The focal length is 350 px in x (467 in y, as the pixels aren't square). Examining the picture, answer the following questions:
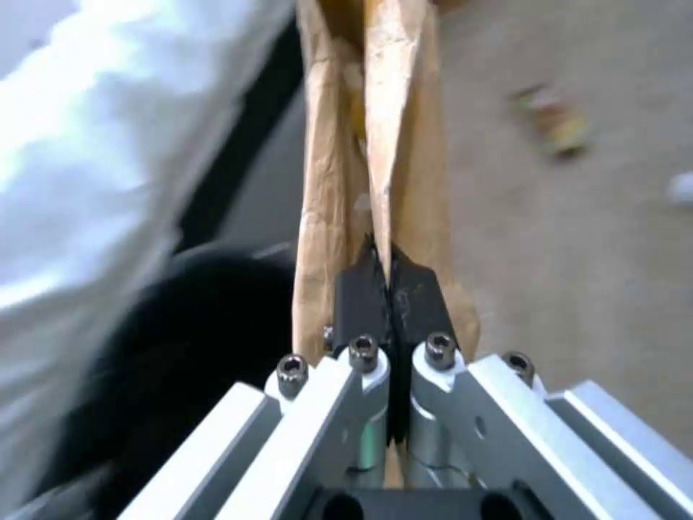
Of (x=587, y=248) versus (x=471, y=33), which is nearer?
(x=587, y=248)

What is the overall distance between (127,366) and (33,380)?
0.888 ft

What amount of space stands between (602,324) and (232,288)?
1.564 ft

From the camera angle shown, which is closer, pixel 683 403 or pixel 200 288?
pixel 200 288

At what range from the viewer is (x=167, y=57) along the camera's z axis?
2.019 feet

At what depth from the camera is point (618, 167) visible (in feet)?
1.888

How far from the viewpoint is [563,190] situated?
1.989ft

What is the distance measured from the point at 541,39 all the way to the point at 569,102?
23.2cm

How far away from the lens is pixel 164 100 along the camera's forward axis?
0.602 m

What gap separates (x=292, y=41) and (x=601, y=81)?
2.335 ft

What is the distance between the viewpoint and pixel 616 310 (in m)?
0.469

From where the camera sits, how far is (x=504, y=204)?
0.659m

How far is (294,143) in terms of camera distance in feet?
2.988

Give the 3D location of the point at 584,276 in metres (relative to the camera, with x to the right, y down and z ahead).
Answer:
(0.352, 0.017, 0.513)

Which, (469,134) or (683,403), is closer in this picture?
(683,403)

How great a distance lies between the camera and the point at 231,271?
0.306 meters

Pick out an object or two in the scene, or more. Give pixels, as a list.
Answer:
- wrapper (375,145)

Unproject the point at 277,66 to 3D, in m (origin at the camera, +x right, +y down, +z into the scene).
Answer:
(-0.174, -0.371, 0.883)
